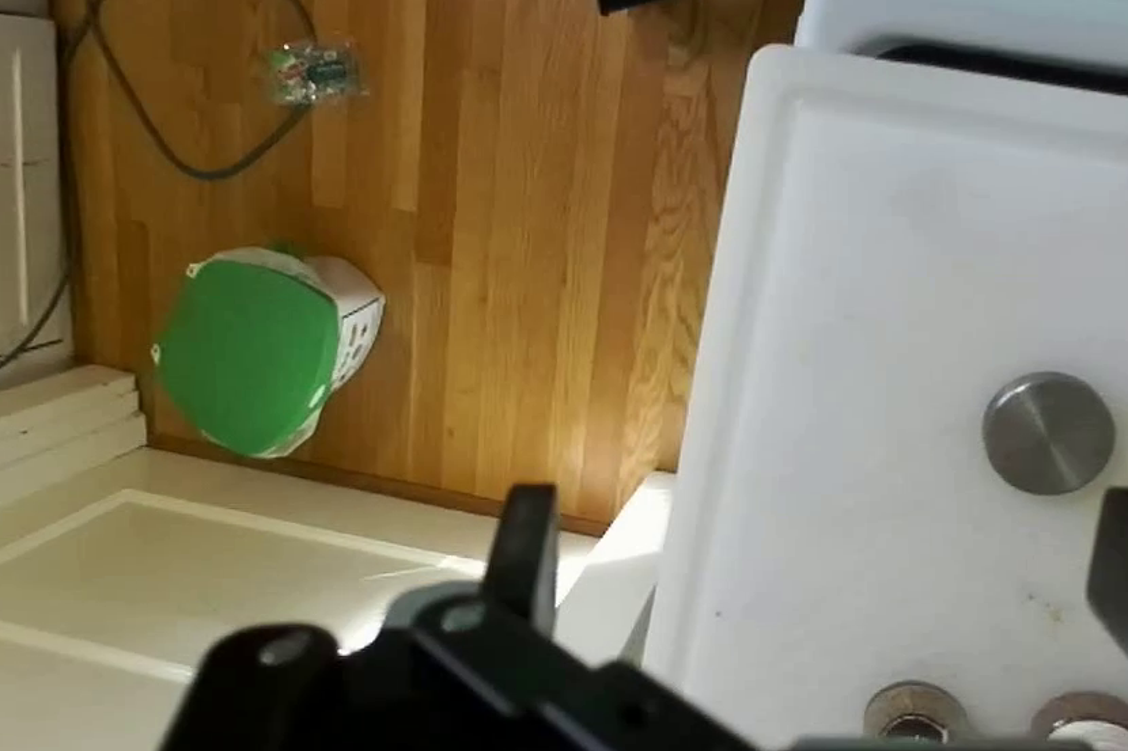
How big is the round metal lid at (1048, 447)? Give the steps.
Real size: about 4.6 cm
Endpoints: (1048, 371), (1048, 496)
Size in the image = 496 - 371 = 125 px
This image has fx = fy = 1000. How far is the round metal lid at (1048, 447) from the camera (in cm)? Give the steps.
Distance = focal length * real size / size in the image = 1000 * 4.6 / 125 = 36.8 cm
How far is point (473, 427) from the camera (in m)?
1.532
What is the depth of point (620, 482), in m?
1.492
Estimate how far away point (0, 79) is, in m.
1.458
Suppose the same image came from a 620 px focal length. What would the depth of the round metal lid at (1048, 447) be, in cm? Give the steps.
Distance = focal length * real size / size in the image = 620 * 4.6 / 125 = 22.8 cm
